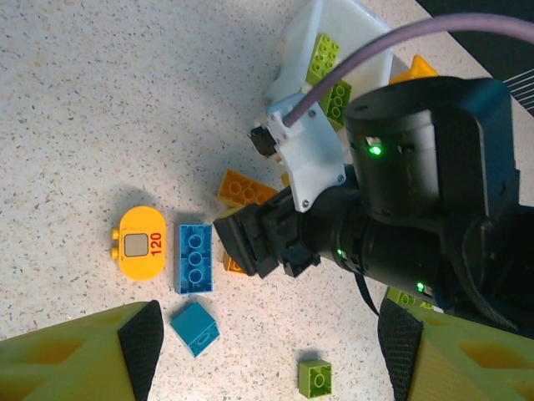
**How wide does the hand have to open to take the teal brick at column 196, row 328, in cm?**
3.2 centimeters

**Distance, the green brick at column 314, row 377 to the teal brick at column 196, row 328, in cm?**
14.9 centimeters

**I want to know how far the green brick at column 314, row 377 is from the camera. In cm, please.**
34.9 centimeters

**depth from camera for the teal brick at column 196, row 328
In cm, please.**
29.1 centimeters

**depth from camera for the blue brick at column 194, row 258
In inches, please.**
12.1 inches

